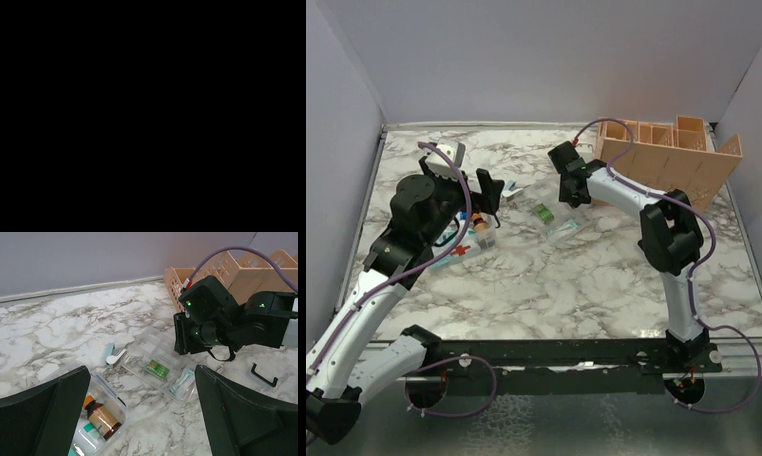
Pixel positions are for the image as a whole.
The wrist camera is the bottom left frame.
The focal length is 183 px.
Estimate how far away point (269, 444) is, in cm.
6.2
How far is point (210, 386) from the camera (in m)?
0.114
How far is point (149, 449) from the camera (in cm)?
40.1
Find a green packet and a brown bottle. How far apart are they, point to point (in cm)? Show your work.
Green packet: pixel (157, 369), depth ≈ 48.3 cm
Brown bottle: pixel (100, 416), depth ≈ 37.5 cm
Offset in the image plane ≈ 14.7 cm
Depth offset = 48.3 − 37.5 = 10.8 cm
Distance = √(offset in the image plane² + depth offset²) = √(14.7² + 10.8²) = 18.2 cm
